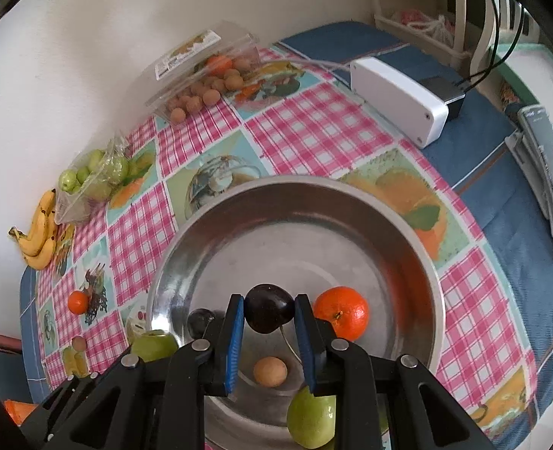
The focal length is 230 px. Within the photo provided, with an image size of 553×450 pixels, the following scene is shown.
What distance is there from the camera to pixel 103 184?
27.9 centimetres

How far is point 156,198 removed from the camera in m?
0.264

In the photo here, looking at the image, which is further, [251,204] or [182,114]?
[182,114]

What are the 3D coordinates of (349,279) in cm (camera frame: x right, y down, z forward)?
(5.6, 4.1, 16.8)

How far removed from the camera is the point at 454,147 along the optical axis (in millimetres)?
179

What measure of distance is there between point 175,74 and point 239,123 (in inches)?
4.46

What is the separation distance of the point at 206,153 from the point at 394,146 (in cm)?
21.0

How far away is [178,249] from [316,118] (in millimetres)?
196

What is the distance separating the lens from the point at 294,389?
14.9 centimetres

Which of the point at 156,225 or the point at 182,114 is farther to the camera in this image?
the point at 182,114

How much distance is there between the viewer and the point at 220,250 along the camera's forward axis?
0.678 ft

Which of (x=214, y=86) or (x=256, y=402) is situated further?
(x=214, y=86)

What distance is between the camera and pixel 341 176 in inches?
8.02

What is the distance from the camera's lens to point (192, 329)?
0.170 meters

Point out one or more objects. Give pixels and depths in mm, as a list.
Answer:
- dark cherry [268, 313]: 112 mm
- bowl [294, 193]: 183 mm
- small brown fruit [270, 372]: 141 mm
- green fruit [311, 419]: 109 mm

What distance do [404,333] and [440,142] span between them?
0.188m

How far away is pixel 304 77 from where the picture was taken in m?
0.265

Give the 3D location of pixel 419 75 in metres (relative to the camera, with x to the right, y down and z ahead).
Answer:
(0.198, -0.209, 0.225)
